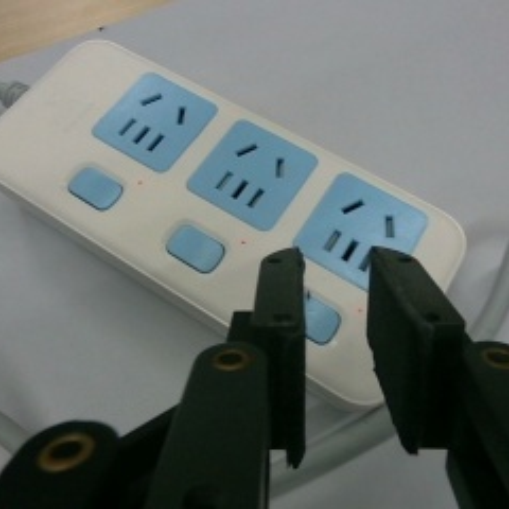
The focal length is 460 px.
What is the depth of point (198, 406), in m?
0.061
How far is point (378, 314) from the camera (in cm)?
9.4
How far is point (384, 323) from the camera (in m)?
0.090
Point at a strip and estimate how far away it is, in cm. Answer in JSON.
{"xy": [211, 213], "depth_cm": 15.0}
